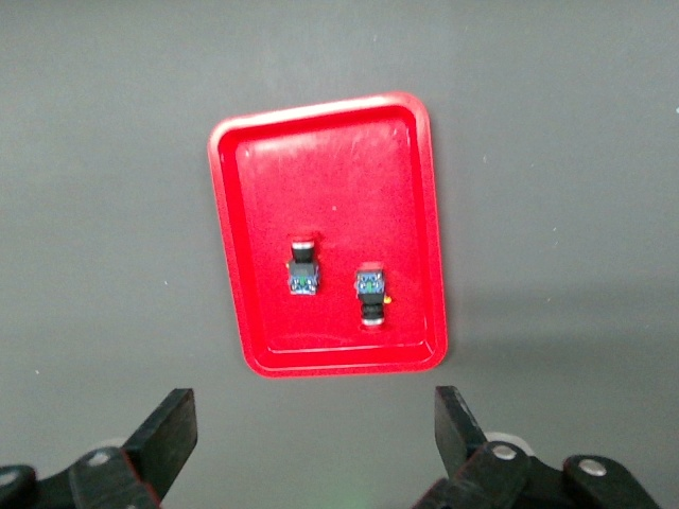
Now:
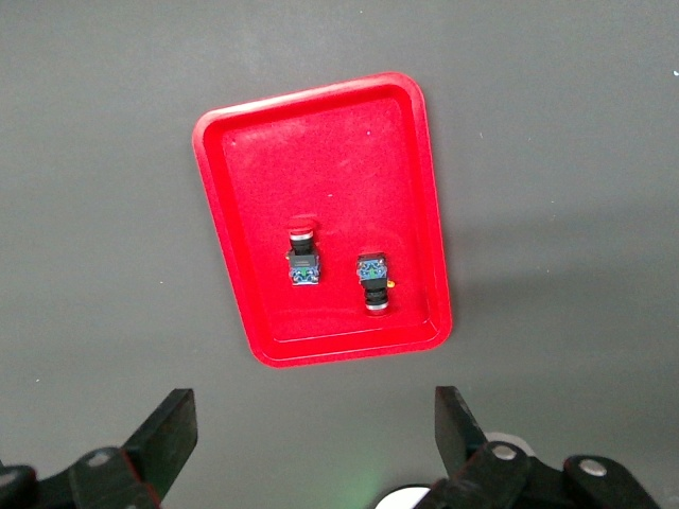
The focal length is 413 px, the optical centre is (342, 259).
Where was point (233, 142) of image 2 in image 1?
[247, 152]
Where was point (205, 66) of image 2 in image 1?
[226, 80]
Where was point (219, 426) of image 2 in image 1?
[207, 435]
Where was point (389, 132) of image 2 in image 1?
[395, 150]
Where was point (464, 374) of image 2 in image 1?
hidden
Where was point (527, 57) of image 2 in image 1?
[532, 87]
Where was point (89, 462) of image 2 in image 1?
on the gripper
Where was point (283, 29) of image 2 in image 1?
[301, 50]
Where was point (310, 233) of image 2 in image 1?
[311, 244]
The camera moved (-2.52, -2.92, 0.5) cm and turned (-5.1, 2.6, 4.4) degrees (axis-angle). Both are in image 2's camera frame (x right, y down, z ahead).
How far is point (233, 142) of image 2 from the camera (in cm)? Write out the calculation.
Match in image 1: (247, 152)
Lens distortion: small
With the camera's turn undone = (247, 152) rotated by (5.1, -2.6, -4.4) degrees = (214, 119)
Disparity in y = 119 - 142 = -23 px
Pixels from centre = 119 - 259 = -140 px
Depth = (focal length × move down - pixels from centre × move ahead) / disparity = (413 × (-2.92) - (-140) × 0.5) / (-23) = (-1205.96 - (-70)) / (-23) = -1135.96 / (-23) = 49.4 cm
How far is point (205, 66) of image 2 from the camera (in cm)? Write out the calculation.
Match in image 1: (226, 80)
Lens distortion: small
With the camera's turn undone = (226, 80) rotated by (5.1, -2.6, -4.4) degrees = (184, 42)
Disparity in y = 42 - 66 = -24 px
Pixels from centre = 42 - 259 = -217 px
Depth = (focal length × move down - pixels from centre × move ahead) / disparity = (413 × (-2.92) - (-217) × 0.5) / (-24) = (-1205.96 - (-108.5)) / (-24) = -1097.46 / (-24) = 45.7 cm
